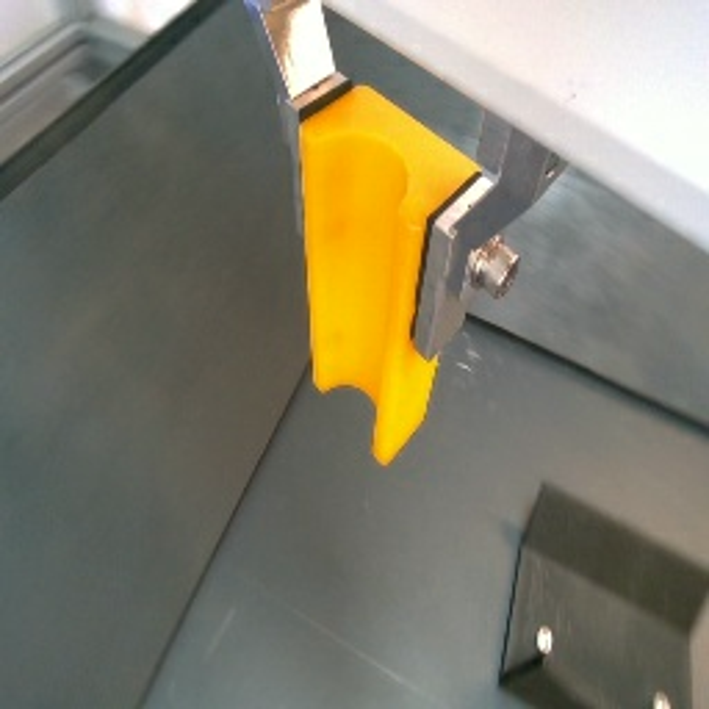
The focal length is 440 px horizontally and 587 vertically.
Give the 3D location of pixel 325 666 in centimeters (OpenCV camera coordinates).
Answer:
(-1.4, 15.7, 29.2)

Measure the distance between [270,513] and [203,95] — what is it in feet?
0.821

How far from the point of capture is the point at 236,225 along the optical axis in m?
0.349

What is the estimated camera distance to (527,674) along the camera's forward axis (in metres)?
0.288

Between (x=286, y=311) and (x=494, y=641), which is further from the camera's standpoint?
(x=286, y=311)

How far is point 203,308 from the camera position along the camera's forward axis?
323mm

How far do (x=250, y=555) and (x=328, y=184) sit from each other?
0.817 ft

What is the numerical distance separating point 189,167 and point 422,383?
24.4 centimetres

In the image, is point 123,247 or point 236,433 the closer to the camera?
point 123,247

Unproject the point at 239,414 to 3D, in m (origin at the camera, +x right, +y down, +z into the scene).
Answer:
(-0.083, 0.033, 0.338)

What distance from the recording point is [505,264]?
0.107 m

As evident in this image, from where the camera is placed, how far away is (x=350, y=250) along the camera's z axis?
0.490ft

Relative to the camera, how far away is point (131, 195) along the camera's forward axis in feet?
0.958

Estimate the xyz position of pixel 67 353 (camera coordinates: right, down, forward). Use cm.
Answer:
(-16.7, -0.2, 25.8)

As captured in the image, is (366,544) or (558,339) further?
(558,339)

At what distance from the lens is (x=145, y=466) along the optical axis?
0.285 m

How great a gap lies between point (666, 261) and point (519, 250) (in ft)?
0.394

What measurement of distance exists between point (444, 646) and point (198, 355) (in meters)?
0.234

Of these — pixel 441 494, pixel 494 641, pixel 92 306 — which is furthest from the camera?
pixel 441 494

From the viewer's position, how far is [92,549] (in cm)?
25.9

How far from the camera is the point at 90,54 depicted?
2.189ft

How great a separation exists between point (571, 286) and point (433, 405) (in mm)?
153

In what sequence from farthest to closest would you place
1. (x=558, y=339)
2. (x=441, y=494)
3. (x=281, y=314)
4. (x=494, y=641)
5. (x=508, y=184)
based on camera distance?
(x=558, y=339)
(x=281, y=314)
(x=441, y=494)
(x=494, y=641)
(x=508, y=184)
